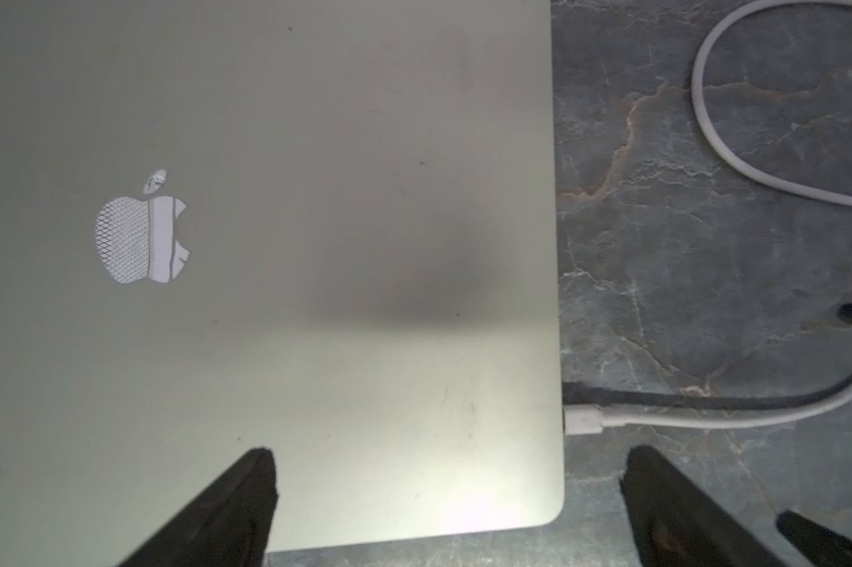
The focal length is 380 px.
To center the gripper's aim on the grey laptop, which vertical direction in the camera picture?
up

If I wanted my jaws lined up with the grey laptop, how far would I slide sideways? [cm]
left: 7.9

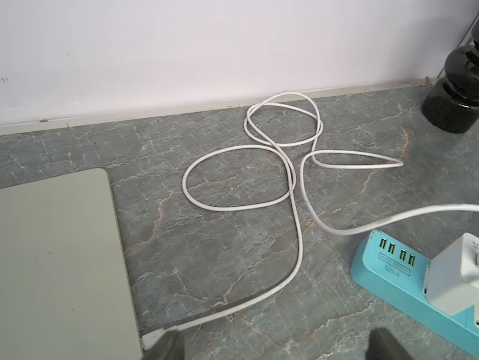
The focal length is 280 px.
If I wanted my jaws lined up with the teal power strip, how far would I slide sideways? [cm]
right: 11.8

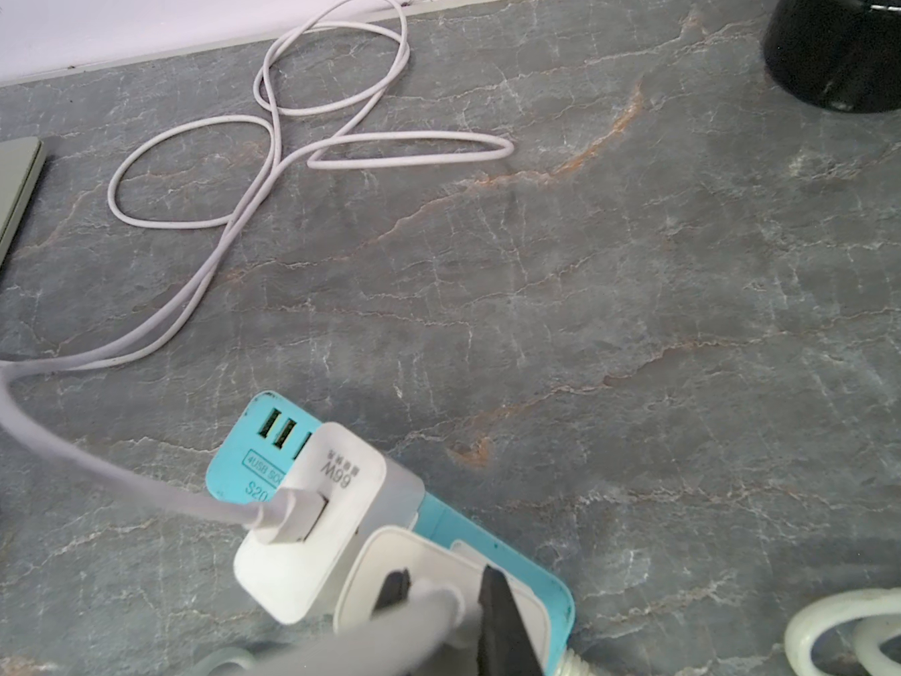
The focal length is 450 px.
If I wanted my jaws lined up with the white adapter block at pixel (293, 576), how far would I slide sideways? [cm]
left: 4.1

